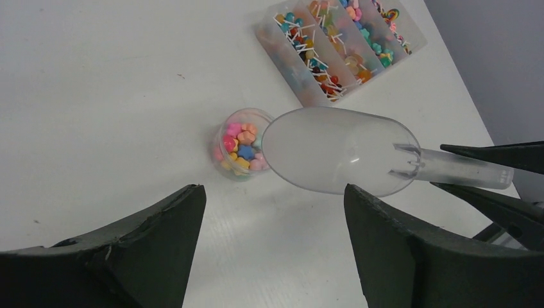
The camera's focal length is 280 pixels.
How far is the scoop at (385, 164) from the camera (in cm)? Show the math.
Actual span ~ 5.6 cm
Endpoints: (381, 196), (393, 120)
Span in pixels = sqrt((393 - 381)**2 + (196 - 120)**2) = 77 px
Depth = focal length * actual span / span in pixels = 280 * 5.6 / 77 = 20.4 cm
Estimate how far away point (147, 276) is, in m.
0.084
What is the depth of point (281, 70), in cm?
44.2
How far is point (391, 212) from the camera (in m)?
0.100
